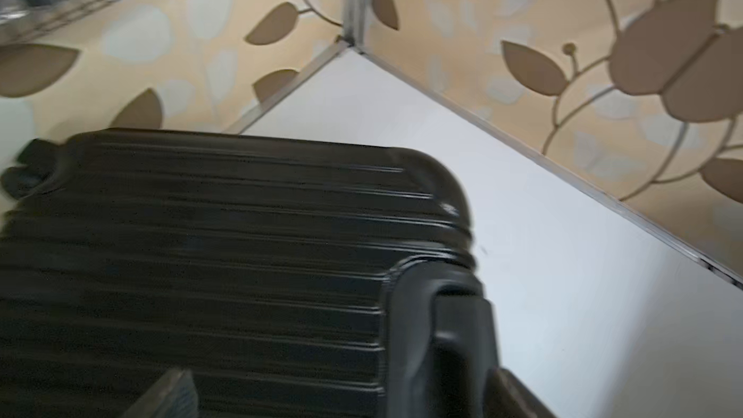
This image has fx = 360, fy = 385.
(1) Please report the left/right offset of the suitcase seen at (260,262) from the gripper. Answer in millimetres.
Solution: The arm's lateral step to align the jaws with the suitcase is 53 millimetres to the left.
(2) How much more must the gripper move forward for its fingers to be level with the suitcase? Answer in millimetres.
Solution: In the gripper's forward direction, the gap from the tips to the suitcase measures 130 millimetres.
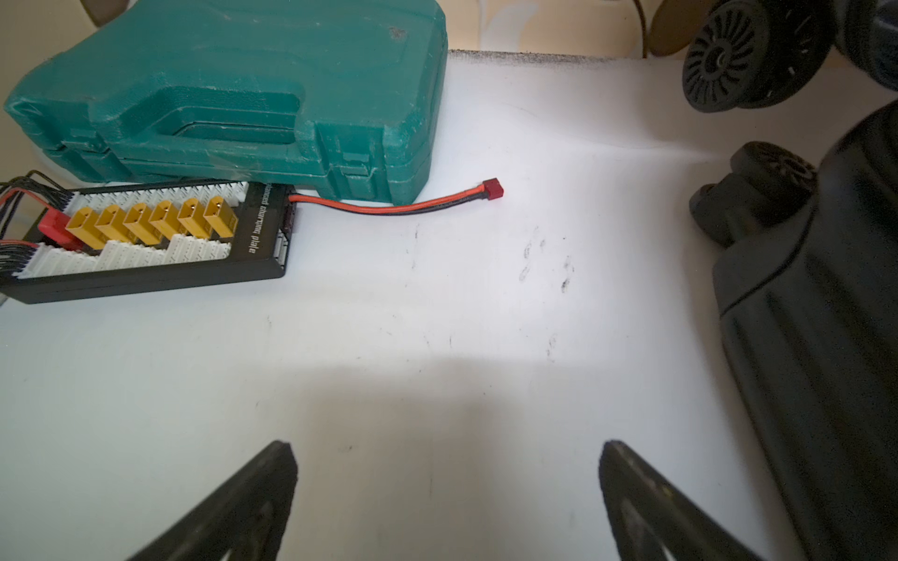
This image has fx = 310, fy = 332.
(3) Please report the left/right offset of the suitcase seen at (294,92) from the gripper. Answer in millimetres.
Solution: The arm's lateral step to align the jaws with the suitcase seen at (294,92) is 94 millimetres to the left.
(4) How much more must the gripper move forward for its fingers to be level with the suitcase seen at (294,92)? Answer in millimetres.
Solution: In the gripper's forward direction, the gap from the tips to the suitcase seen at (294,92) measures 157 millimetres.
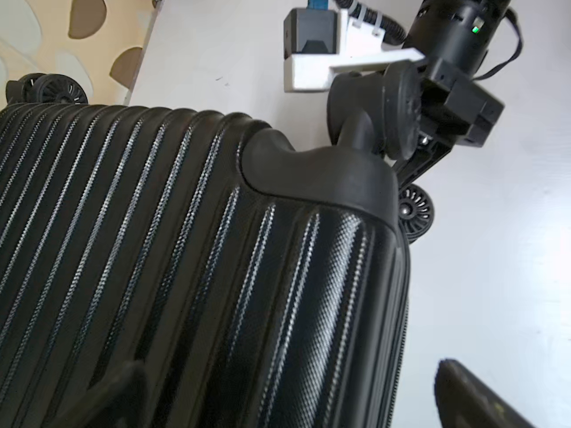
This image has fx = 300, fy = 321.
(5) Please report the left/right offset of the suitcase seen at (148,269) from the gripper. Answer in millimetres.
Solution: The arm's lateral step to align the jaws with the suitcase is 70 millimetres to the left.
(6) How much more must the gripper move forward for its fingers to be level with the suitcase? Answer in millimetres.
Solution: In the gripper's forward direction, the gap from the tips to the suitcase measures 55 millimetres.
